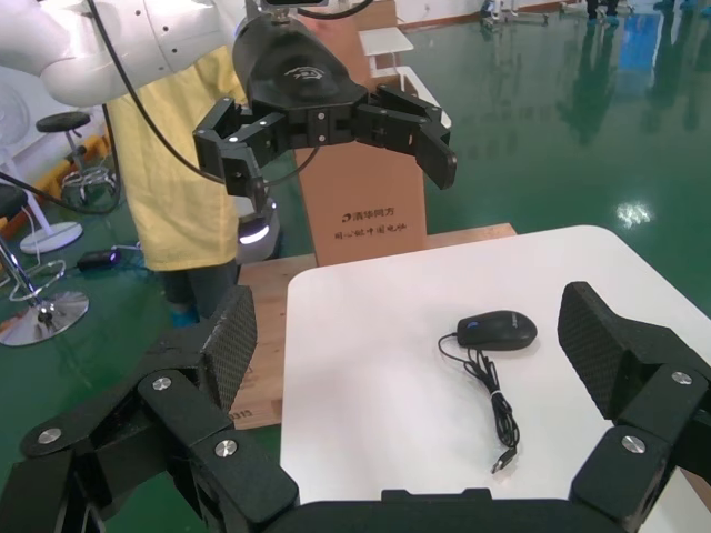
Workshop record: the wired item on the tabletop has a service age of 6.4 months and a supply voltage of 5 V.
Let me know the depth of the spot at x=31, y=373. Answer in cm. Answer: 164.6 cm.
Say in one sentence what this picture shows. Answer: A black robotic gripper is positioned over a white tabletop holding a wired computer mouse, with a second robot arm in the background.
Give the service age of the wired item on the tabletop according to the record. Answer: Its service age is 6.4 months.
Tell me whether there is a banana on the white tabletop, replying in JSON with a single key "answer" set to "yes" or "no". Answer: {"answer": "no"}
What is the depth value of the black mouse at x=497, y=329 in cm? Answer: 53.9 cm.
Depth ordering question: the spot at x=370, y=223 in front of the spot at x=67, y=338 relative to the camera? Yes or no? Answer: Yes.
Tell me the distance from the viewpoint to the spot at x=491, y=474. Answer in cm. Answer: 42.4 cm.
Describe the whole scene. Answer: A black gripper reaches over a white tabletop where a wired computer mouse lies with its cord bundled up. Beyond it, a white robot arm with another black gripper hangs in front of cardboard boxes and a person in yellow clothing. The room has a shiny green floor, with stools on the left and more people's legs visible in the far background.
